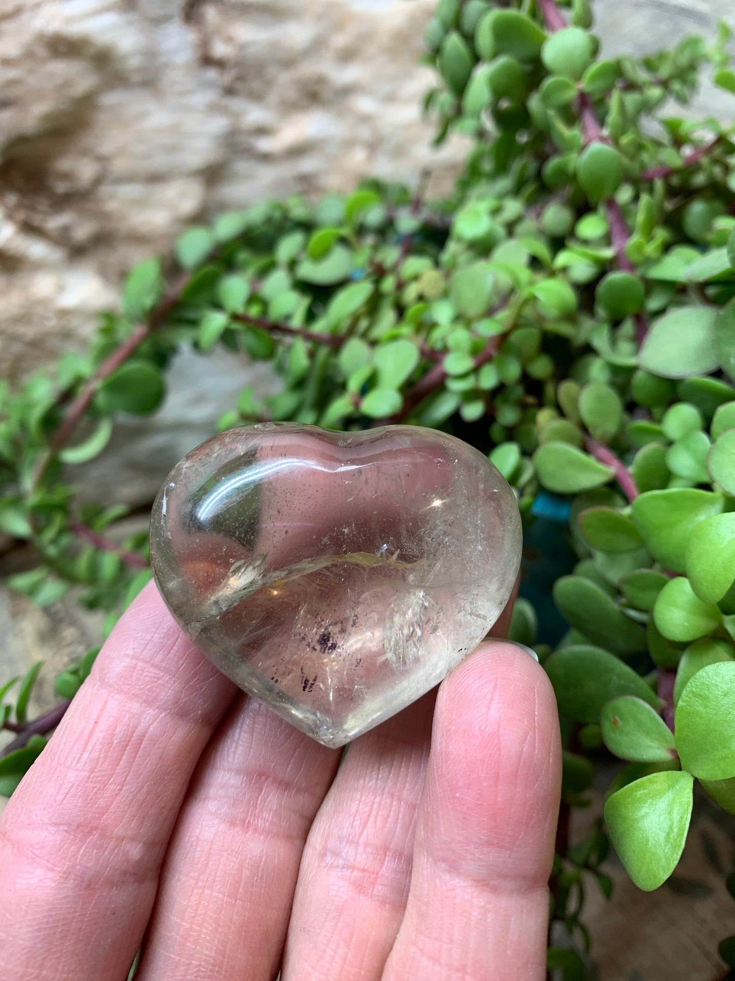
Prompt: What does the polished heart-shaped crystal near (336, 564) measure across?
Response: Roughly 42 mm.

